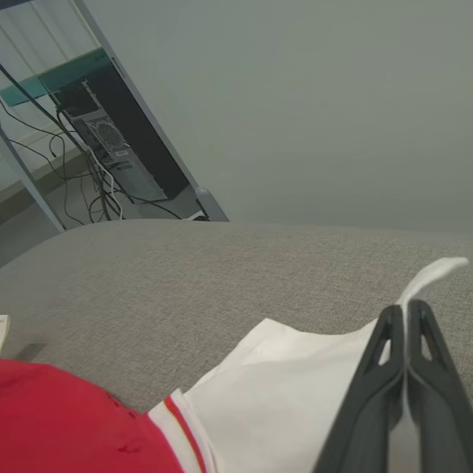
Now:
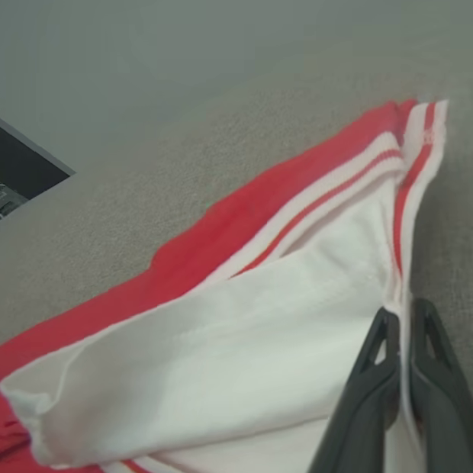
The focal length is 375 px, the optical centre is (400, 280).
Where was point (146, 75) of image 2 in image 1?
[293, 128]
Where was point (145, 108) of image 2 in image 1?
[277, 153]
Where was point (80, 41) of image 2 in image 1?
[246, 75]
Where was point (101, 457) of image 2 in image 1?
out of view
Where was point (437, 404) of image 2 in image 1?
on the gripper
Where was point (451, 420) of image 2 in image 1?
on the gripper
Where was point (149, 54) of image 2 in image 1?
[306, 114]
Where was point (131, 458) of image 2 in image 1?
out of view
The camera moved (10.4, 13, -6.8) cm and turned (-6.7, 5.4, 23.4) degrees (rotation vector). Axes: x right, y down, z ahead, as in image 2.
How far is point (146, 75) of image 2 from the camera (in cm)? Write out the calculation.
In image 1: (293, 128)
Lens distortion: too large to triangulate
Estimated depth: about 59.3 cm
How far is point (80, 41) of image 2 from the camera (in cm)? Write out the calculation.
In image 1: (246, 75)
Lens distortion: too large to triangulate
Estimated depth: about 54.2 cm
